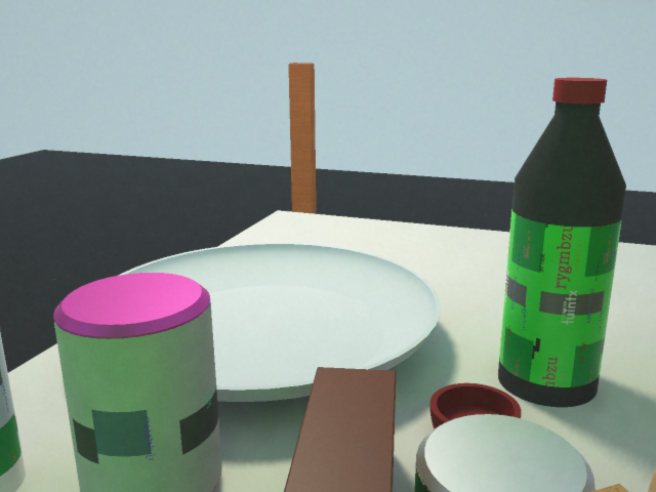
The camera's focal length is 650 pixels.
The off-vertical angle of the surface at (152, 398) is 0 degrees.
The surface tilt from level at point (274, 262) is 34 degrees.
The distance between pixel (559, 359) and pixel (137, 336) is 26 centimetres.
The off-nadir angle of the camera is 72 degrees.
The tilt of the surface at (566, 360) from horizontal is 90 degrees.
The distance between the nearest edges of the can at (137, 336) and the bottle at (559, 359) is 20 centimetres.
